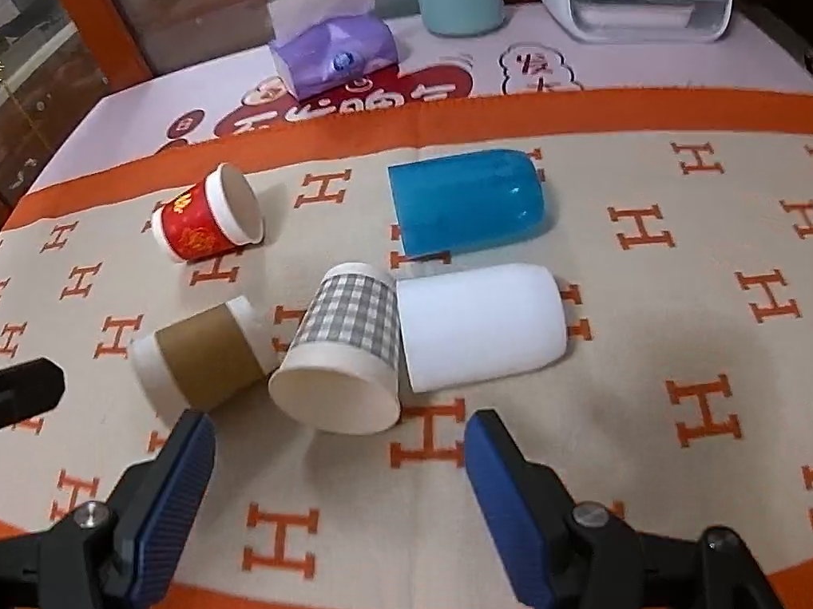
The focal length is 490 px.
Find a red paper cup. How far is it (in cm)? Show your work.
Pixel: (209, 215)
Opposite edges: (188, 190), (230, 252)
Size in the image = √((230 − 188)² + (252 − 190)²) = 75 px
Real size ≈ 6.2 cm
Distance = focal length × real size / size in the image = 490 × 6.2 / 75 = 40.5 cm
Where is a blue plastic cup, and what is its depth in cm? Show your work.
Pixel: (464, 199)
Opposite edges: (460, 153), (479, 250)
Size in the image = √((479 − 460)² + (250 − 153)²) = 99 px
Real size ≈ 6.8 cm
Distance = focal length × real size / size in the image = 490 × 6.8 / 99 = 33.7 cm
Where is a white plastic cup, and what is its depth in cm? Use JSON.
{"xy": [481, 327], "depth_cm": 25.2}
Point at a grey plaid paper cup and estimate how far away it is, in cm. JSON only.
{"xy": [350, 351], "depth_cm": 24.8}
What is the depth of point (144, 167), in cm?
56.4
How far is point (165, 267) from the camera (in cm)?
43.2
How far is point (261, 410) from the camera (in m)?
0.315
